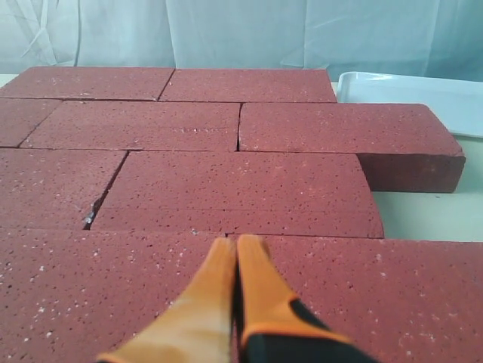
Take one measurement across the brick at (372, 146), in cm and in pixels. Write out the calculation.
Physical size: about 23.1 cm
Edges: (240, 144), (460, 148)
Apparent size = sqrt((460 - 240)^2 + (148 - 144)^2) = 220 px
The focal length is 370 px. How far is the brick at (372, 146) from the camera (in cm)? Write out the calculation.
Depth = focal length * physical size / apparent size = 370 * 23.1 / 220 = 38.9 cm
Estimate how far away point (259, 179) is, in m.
0.356
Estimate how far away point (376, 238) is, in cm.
29.2
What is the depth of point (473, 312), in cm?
24.0
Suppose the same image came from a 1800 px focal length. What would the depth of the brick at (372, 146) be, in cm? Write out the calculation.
Depth = focal length * physical size / apparent size = 1800 * 23.1 / 220 = 189.0 cm
